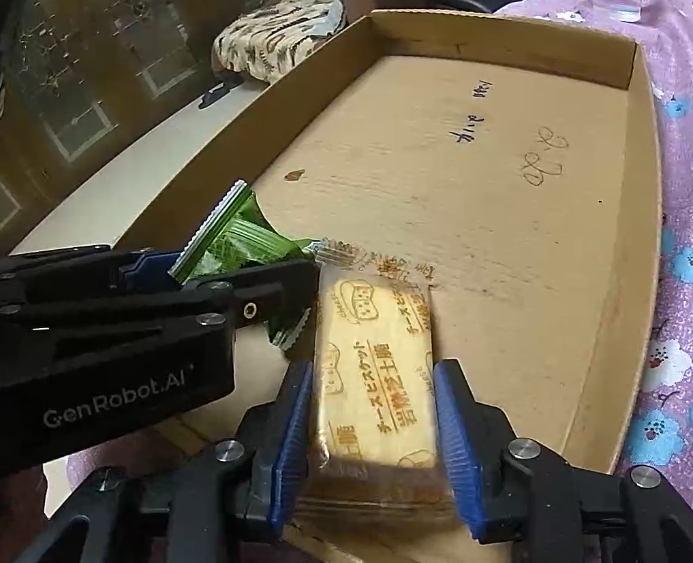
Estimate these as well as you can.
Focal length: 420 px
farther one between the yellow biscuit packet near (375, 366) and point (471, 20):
Point (471, 20).
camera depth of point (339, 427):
10.4cm.
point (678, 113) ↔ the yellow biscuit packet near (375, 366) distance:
24.3cm.
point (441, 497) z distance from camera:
10.2cm.
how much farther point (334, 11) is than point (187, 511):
129.1cm.
